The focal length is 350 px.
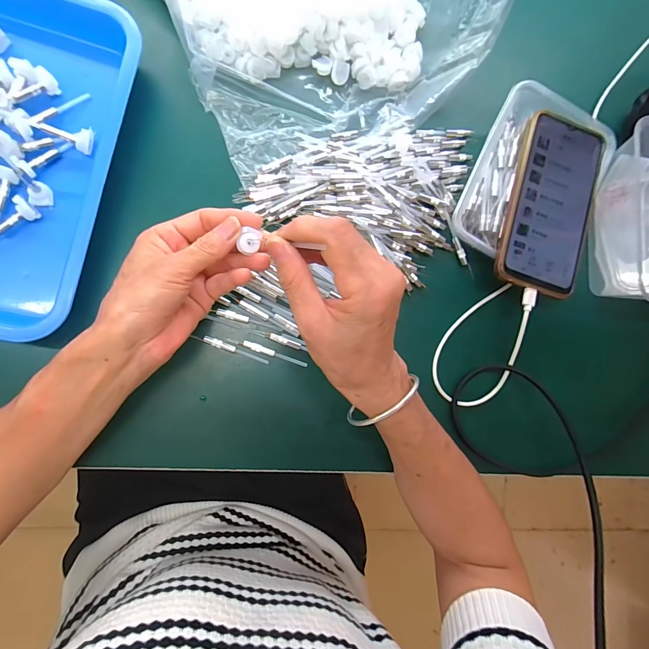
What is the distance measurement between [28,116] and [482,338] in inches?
17.49

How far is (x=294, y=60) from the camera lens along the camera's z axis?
13.39 inches

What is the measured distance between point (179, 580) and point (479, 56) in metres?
0.53

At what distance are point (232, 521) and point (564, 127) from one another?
527mm

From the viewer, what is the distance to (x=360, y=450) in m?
0.31

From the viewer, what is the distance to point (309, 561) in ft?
1.16

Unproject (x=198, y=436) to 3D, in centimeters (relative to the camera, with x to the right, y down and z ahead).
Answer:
(-11.2, 9.9, 29.8)

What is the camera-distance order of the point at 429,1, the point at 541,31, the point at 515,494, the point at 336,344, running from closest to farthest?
the point at 336,344, the point at 429,1, the point at 541,31, the point at 515,494

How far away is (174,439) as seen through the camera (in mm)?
292

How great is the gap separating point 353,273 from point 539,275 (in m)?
0.22

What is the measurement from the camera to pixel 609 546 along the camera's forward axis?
1328mm

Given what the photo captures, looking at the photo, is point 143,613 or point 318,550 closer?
point 143,613

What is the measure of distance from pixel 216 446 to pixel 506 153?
388mm

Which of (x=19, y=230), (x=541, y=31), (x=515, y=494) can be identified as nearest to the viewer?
(x=19, y=230)

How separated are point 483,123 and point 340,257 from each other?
0.972 feet

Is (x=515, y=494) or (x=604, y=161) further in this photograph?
(x=515, y=494)

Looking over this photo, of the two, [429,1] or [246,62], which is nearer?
[246,62]

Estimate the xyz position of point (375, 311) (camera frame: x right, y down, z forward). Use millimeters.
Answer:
(28, -7, 194)

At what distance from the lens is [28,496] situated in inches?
9.37

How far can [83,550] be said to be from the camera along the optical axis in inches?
15.45

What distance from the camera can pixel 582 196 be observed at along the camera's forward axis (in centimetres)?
33.9

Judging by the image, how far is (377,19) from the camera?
1.119 feet

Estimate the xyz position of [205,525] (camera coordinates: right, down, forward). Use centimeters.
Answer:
(-12.6, 21.3, 35.4)
